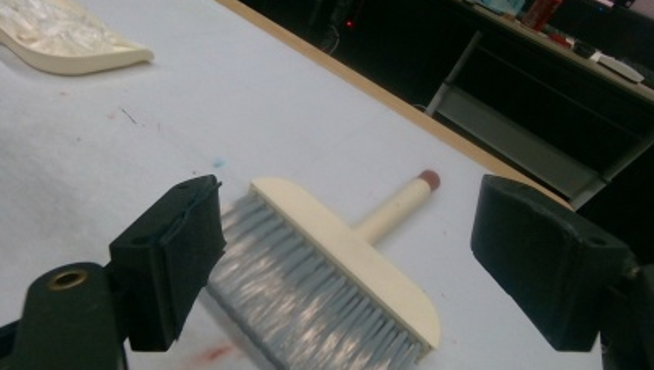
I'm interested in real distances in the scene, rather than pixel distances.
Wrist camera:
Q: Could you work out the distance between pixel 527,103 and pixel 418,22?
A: 62.3 cm
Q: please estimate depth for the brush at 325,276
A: 22.0 cm
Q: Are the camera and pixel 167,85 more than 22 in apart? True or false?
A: false
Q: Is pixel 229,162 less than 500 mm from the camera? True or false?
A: true
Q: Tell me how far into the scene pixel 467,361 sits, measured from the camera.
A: 23.3 cm
